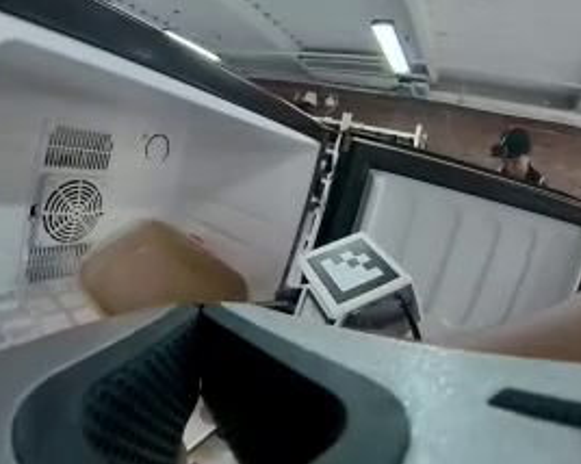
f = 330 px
Work out which of the point at (337, 94) and the point at (61, 163) is closer to the camera. -> the point at (61, 163)
Work out which of the point at (358, 272) and the point at (287, 252) is closer to the camera. -> the point at (358, 272)
Work out which of the point at (358, 57) and the point at (397, 291) is closer to the camera. -> the point at (397, 291)
